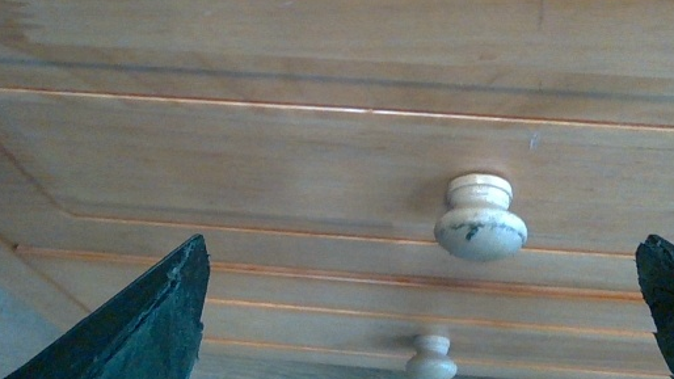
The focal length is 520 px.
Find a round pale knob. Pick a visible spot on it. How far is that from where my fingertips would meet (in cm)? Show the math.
Where the fingertips would meet: pixel (412, 247), depth ≈ 10.0 cm
Round pale knob: pixel (429, 367), depth ≈ 25.4 cm
Ahead = object depth − fingertip depth = 25.4 − 10.0 = 15.4 cm
Right of the fingertips ≈ 2.1 cm
Down from the fingertips ≈ 9.3 cm
Straight-line distance = √(ahead² + right² + down²) = √(15.4² + 2.1² + 9.3²) = 18.1 cm
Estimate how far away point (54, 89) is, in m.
0.132
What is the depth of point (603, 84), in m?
0.115
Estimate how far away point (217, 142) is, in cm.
14.3
